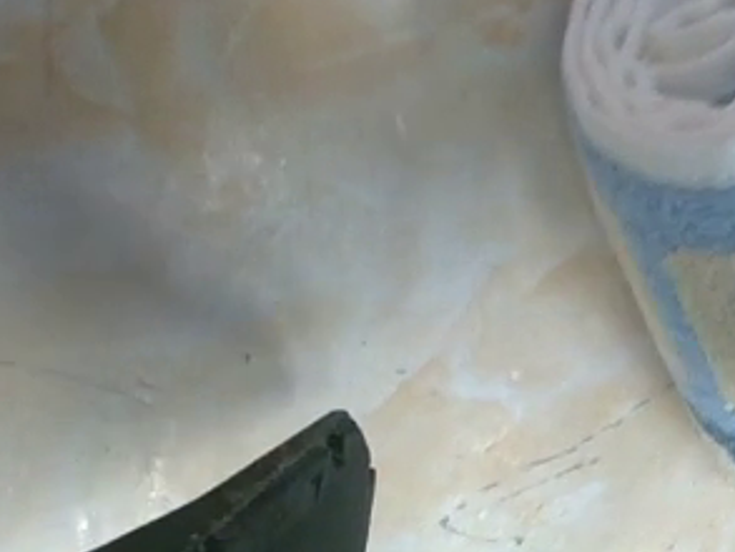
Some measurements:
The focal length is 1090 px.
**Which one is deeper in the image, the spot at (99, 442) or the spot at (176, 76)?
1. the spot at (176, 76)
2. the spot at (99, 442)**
2

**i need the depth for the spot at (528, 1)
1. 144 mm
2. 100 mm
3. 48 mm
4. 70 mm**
1

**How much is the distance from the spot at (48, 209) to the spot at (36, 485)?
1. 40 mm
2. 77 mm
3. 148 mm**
1

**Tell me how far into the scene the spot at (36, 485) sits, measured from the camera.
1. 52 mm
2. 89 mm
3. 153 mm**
3

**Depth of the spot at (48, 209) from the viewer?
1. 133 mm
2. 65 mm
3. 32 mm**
1

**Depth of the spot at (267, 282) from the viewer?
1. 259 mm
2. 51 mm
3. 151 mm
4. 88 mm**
3

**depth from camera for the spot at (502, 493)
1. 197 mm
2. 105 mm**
1

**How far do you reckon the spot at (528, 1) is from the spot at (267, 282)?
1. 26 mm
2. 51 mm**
2

